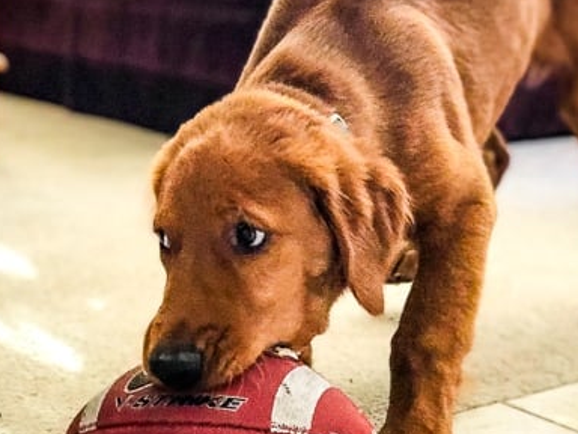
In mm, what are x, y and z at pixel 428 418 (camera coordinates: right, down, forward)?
(159, 230, 1526)

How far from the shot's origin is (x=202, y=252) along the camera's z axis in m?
1.33

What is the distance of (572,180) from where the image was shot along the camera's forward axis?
3392 millimetres

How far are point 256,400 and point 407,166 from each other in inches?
15.9

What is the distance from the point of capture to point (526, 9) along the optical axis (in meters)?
1.99

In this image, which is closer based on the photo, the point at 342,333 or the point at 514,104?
the point at 342,333

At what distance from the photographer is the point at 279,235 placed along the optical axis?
4.46ft

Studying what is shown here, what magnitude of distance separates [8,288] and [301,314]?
103cm

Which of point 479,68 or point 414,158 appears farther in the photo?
point 479,68

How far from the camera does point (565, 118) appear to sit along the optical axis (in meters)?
2.22

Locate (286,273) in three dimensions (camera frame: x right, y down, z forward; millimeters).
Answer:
(-2, 58, 1367)

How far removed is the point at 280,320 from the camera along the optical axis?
4.50 ft

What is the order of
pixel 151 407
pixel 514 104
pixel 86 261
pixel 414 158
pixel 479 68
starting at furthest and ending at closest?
pixel 514 104
pixel 86 261
pixel 479 68
pixel 414 158
pixel 151 407

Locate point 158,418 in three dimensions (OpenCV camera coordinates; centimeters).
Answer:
(-12, 19, 127)

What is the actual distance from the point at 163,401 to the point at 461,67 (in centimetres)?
74

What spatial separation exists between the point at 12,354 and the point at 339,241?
72 centimetres

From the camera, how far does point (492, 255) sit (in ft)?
8.55

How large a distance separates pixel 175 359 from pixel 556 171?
2.40 meters

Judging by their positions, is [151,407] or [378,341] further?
[378,341]

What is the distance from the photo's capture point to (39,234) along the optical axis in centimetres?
273

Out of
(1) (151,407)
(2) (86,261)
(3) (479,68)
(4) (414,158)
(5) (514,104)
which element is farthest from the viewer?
(5) (514,104)

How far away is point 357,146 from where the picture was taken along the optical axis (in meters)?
1.47

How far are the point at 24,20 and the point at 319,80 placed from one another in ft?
10.7
